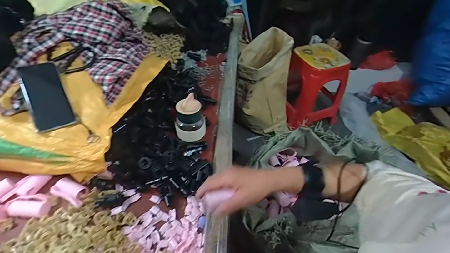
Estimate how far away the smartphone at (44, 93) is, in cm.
49.5
